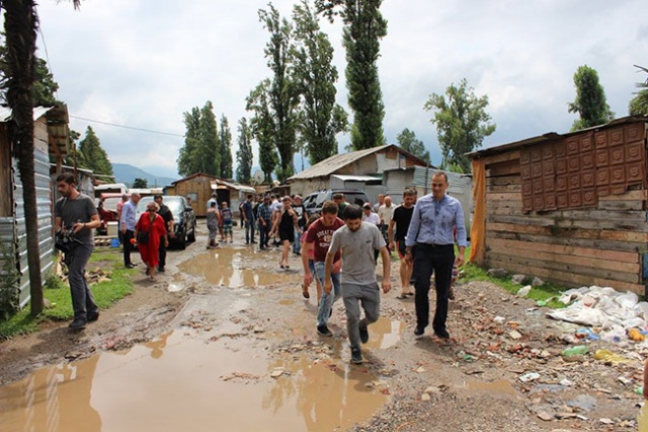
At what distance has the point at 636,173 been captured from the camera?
6.50 metres

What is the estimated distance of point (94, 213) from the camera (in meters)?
6.16

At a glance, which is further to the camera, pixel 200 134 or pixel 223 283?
pixel 200 134

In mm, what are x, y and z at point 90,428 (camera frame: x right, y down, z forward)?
(-1849, 1681, 3539)

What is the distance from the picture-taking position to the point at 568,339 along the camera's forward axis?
5.39 metres

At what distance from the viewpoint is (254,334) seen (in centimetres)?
594

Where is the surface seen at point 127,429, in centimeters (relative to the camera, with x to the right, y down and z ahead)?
(-154, 167, 350)

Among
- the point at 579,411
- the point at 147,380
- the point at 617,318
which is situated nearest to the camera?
the point at 579,411

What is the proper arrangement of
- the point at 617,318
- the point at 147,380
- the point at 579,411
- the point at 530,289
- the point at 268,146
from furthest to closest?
1. the point at 268,146
2. the point at 530,289
3. the point at 617,318
4. the point at 147,380
5. the point at 579,411

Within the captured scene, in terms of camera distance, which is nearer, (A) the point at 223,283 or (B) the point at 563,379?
(B) the point at 563,379

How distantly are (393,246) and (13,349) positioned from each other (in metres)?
5.42

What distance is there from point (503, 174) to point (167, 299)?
279 inches

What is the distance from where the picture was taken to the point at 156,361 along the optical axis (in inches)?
197

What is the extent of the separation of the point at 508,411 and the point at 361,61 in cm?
3378

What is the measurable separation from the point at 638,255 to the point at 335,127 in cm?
3451

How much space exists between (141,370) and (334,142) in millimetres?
36134

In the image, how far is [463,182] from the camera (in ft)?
60.8

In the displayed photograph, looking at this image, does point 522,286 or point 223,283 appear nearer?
point 522,286

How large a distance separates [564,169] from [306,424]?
21.0ft

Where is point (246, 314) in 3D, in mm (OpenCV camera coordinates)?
(-1198, 1527, 6910)

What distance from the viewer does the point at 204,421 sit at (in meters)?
3.62

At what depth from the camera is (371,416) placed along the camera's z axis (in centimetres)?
371

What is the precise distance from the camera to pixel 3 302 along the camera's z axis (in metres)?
6.01
